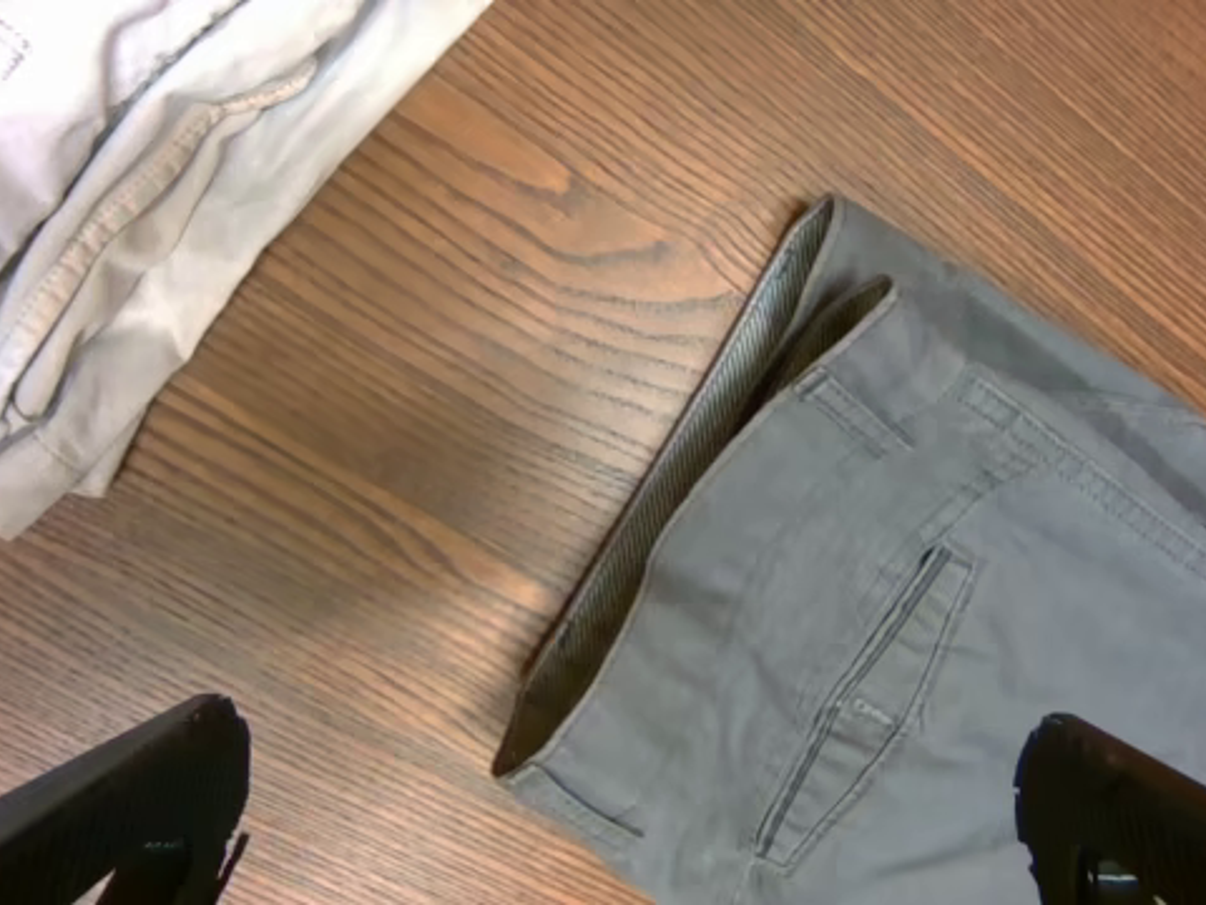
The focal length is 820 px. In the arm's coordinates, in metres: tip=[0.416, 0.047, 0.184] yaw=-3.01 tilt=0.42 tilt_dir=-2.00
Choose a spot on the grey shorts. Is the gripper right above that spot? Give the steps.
Grey shorts: at (950, 541)
Spot straight below the gripper: (507, 497)
Offset right in the image ≈ 0.171 m
Offset up in the image ≈ -0.022 m
Image right, in the arm's axes = (cos(yaw), sin(yaw)) = (cos(-3.01), sin(-3.01)) = (-0.991, -0.131)
Image up, in the arm's axes = (-sin(yaw), cos(yaw)) = (0.131, -0.991)
Move = offset right × image right + offset up × image up = 0.171 × (-0.991, -0.131) + (-0.022) × (0.131, -0.991) = (-0.172, -0.001) m
New position = tip + move = (0.416, 0.047) + (-0.172, -0.001) = (0.244, 0.046) m
Distance to move = √((-0.172)² + (-0.001)²) = 0.172 m
Lined up (within 0.02 m)? 0.172 ≥ 0.02, so no
